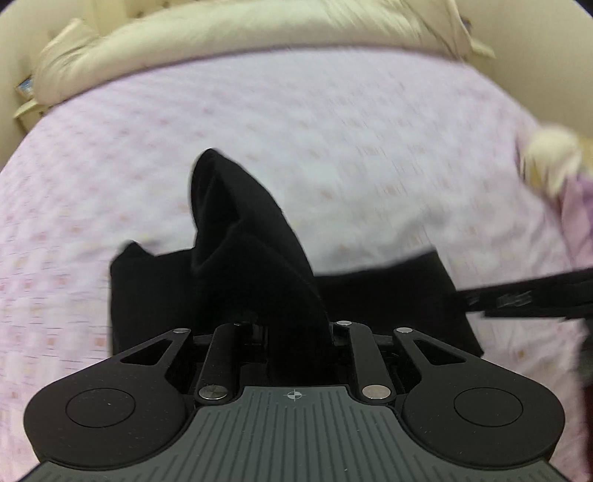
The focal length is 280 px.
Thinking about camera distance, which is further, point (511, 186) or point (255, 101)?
point (255, 101)

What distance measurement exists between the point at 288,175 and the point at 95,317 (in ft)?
0.862

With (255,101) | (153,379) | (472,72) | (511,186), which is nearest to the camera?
(153,379)

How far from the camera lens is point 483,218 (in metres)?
0.270

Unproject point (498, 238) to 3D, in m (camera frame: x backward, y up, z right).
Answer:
(-0.254, 0.013, 0.231)

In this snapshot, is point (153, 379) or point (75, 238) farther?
point (75, 238)

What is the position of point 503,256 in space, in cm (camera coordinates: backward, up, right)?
(-24.1, -0.7, 22.8)

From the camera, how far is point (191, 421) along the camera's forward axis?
0.051 metres

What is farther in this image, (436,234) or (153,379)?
(436,234)

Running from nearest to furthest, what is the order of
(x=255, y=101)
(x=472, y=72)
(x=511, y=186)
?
(x=511, y=186) → (x=255, y=101) → (x=472, y=72)

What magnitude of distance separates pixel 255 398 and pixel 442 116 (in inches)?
19.81

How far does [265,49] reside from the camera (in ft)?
1.940

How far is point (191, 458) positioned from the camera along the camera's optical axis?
0.130 ft

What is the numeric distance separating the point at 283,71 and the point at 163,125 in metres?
0.272

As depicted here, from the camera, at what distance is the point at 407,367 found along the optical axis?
0.248ft

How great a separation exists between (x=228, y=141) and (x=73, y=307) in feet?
0.944

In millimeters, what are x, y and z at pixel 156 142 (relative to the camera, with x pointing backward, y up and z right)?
(-367, 166, -212)

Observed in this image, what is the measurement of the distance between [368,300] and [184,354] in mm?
153

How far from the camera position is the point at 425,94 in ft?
1.436

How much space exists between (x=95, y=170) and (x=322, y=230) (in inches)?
14.46

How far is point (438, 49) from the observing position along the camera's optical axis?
2.087 ft

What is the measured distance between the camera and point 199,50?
2.033ft

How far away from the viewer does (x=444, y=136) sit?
1.170ft
